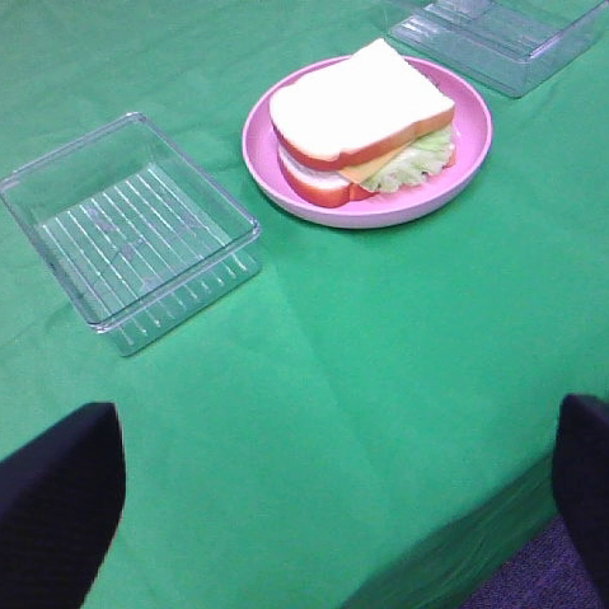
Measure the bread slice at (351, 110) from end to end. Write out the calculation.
Real size ≈ 13.3 cm
Edges: (283, 144), (423, 76)
Size in pixels = √((423 − 283)² + (144 − 76)²) = 156 px
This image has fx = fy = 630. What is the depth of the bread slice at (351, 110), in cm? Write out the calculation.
Depth = focal length × real size / size in pixels = 630 × 13.3 / 156 = 53.7 cm
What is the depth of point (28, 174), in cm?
51.0
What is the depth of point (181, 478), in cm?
38.3
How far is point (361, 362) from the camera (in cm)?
42.4
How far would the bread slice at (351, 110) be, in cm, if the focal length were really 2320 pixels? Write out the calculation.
Depth = focal length × real size / size in pixels = 2320 × 13.3 / 156 = 197.8 cm
